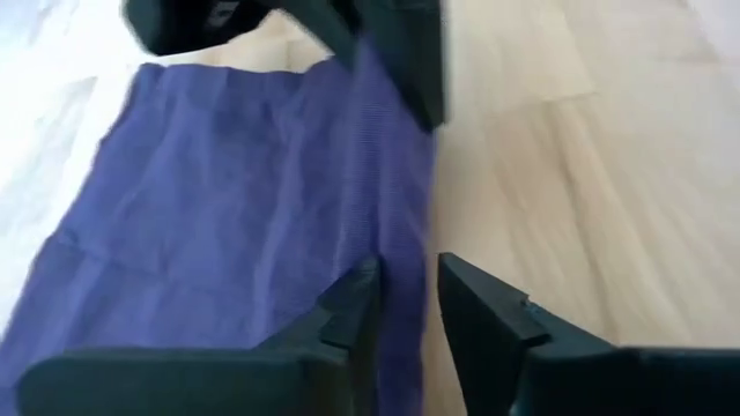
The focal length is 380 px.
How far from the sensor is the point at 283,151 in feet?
0.567

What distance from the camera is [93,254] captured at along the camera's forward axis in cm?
17.7

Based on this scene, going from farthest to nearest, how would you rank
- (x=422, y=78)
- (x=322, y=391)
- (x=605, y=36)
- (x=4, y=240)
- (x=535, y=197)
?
(x=4, y=240) → (x=605, y=36) → (x=535, y=197) → (x=422, y=78) → (x=322, y=391)

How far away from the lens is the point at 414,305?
11.1cm

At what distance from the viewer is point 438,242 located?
0.142 metres

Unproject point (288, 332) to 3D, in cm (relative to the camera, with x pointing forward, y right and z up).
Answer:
(6.3, -1.4, -2.0)

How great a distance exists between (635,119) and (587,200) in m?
0.039

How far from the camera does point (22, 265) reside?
193 mm

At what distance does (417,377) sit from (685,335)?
0.081 meters

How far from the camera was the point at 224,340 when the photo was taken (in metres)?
0.145

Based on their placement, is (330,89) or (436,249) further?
(330,89)

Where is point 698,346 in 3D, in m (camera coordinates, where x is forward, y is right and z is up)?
(0.109, 0.096, -0.039)

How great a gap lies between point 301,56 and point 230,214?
0.095 m

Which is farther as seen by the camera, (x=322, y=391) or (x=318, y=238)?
(x=318, y=238)

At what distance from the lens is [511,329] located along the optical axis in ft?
0.209

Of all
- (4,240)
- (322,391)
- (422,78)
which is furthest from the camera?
(4,240)

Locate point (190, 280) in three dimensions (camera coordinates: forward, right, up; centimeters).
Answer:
(15.9, -7.8, -2.9)

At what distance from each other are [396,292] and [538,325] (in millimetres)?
49

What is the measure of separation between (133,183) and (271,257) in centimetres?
9.4

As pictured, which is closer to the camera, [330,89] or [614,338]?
[614,338]

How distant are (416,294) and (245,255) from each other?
0.081m

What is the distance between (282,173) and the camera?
16.8cm

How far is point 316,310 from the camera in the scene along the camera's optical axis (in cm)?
7.1
